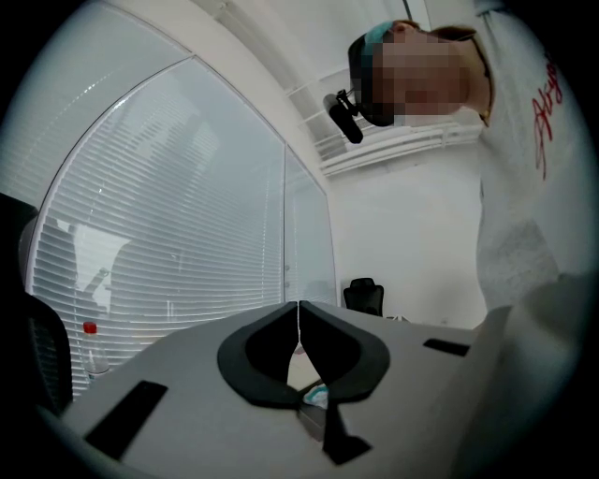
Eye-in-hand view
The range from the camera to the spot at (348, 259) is 75.2 inches.
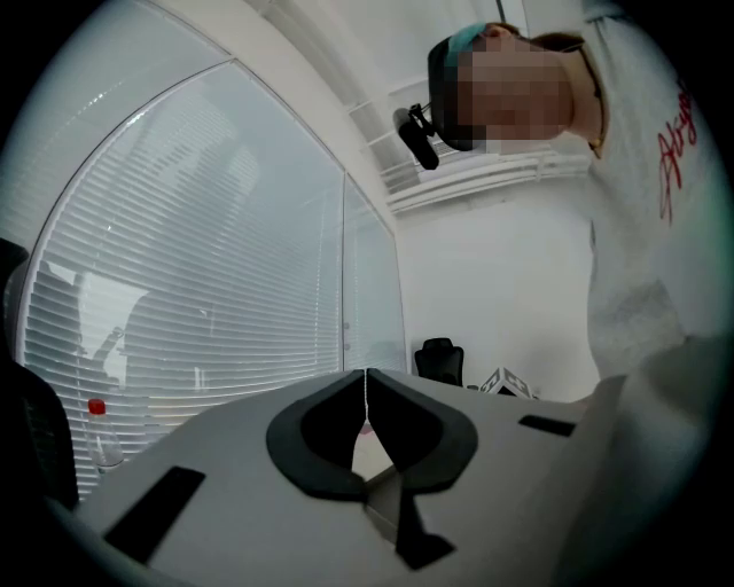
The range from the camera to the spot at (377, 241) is 60.3 inches.
